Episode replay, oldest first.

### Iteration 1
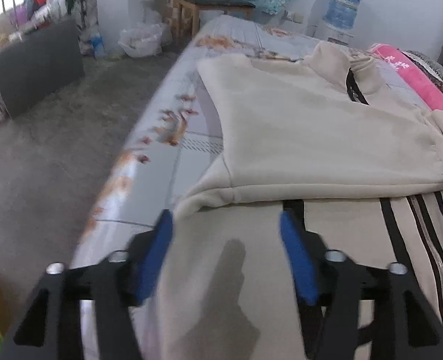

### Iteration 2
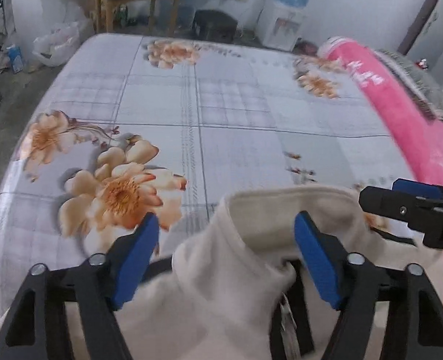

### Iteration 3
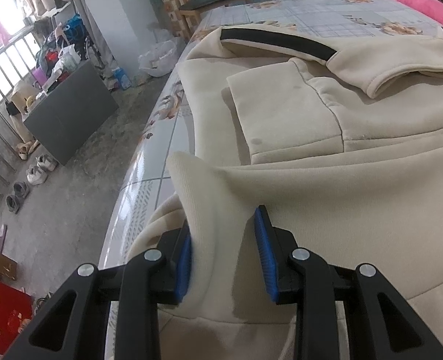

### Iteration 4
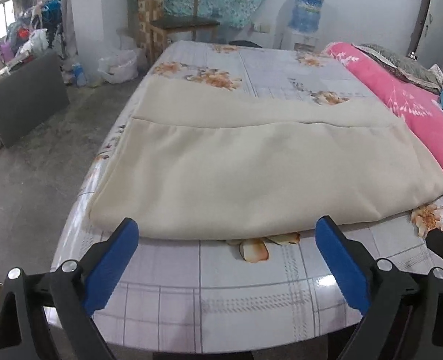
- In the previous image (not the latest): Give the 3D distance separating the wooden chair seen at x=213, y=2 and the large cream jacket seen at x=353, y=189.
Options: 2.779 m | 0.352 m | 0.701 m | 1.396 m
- 1.396 m
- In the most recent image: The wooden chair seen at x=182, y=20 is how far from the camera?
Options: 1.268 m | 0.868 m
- 1.268 m
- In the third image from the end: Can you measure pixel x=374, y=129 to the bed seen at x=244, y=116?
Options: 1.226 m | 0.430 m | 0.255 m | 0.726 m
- 0.255 m
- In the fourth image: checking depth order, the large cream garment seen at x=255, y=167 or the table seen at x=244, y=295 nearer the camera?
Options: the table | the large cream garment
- the table
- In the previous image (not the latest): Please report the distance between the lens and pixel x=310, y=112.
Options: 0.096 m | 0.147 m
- 0.147 m
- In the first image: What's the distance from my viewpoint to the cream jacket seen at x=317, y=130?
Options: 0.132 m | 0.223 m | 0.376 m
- 0.223 m
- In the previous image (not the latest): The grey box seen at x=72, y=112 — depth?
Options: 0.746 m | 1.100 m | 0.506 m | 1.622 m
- 1.100 m
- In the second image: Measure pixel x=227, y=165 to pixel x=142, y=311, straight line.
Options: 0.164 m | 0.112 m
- 0.164 m
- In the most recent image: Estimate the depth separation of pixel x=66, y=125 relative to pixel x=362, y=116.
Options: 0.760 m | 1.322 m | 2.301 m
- 0.760 m
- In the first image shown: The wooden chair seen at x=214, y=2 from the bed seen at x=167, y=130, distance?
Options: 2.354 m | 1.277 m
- 1.277 m
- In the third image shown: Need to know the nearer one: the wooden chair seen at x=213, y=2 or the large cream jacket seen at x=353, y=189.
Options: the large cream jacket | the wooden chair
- the large cream jacket
